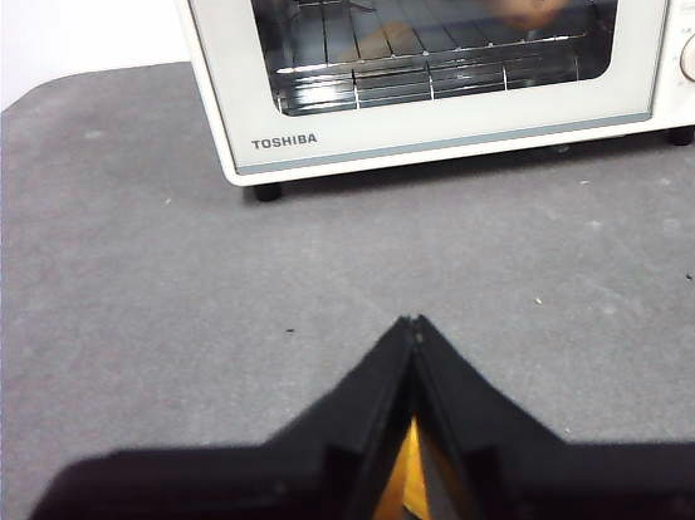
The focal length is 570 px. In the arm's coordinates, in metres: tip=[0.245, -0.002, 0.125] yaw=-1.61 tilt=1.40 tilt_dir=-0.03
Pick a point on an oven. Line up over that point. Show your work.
Oven: pixel (439, 137)
Where the gripper would land: below the picture
Error right in the picture: about 0.014 m
Error up in the picture: about 0.279 m
Picture right, in the arm's axes = (cos(yaw), sin(yaw)) = (cos(-1.61), sin(-1.61)) = (-0.039, -0.999)
Picture up, in the arm's axes = (-sin(yaw), cos(yaw)) = (0.999, -0.039)
Move = error right * picture right + error up * picture up = 0.014 * (-0.039, -0.999) + 0.279 * (0.999, -0.039) = (0.278, -0.025) m
Target = tip + move = (0.245, -0.002) + (0.278, -0.025) = (0.523, -0.027) m
Length of the move = sqrt(0.278^2 + (-0.025)^2) = 0.279 m
Lined up to begin with (within 0.02 m)? 0.279 >= 0.02, so no
